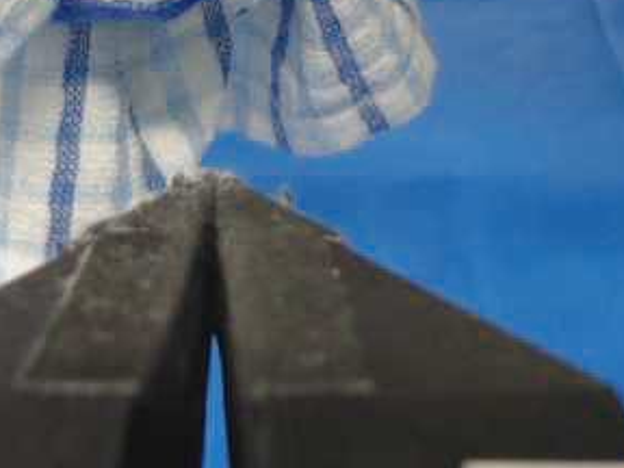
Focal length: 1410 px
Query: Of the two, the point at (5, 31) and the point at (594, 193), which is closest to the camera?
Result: It's the point at (5, 31).
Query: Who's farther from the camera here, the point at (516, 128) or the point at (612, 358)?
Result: It would be the point at (516, 128).
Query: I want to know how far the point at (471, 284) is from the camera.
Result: Roughly 57.6 centimetres.
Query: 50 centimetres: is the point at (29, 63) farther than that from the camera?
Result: Nope
